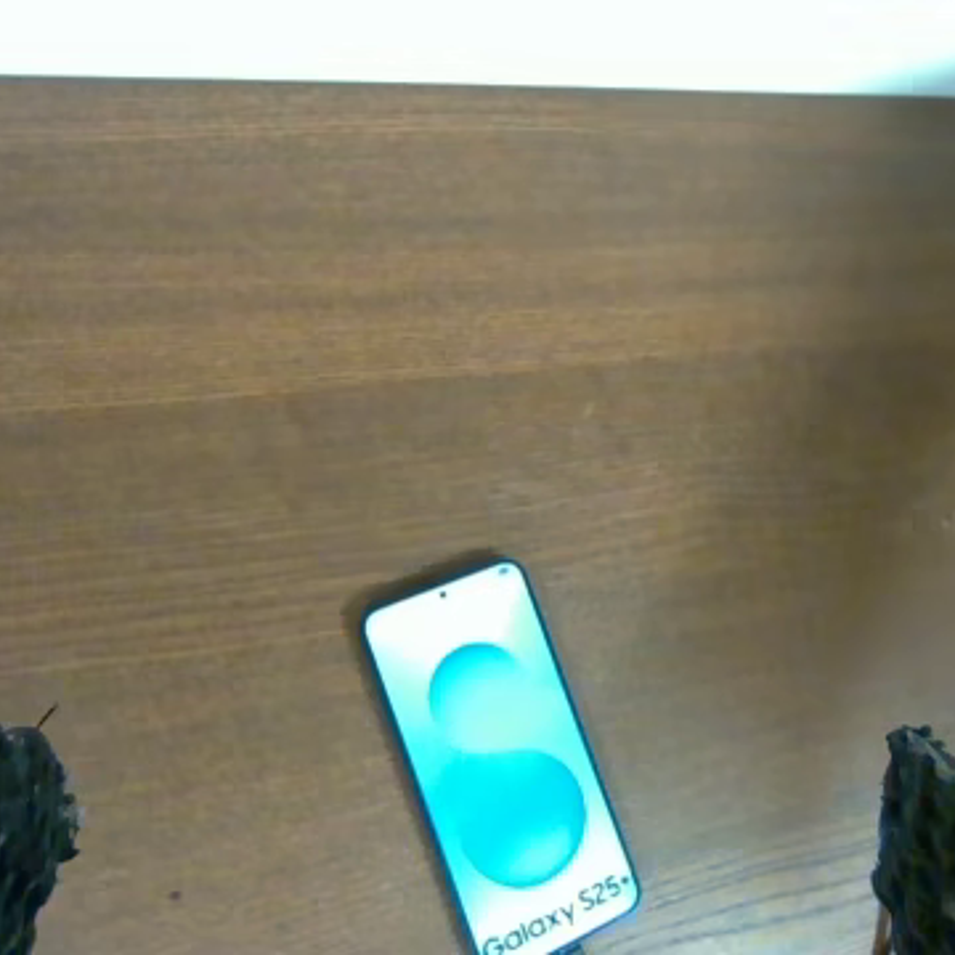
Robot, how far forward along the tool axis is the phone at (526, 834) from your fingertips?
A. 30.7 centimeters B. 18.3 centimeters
B.
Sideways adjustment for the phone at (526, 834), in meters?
0.016 meters to the right.
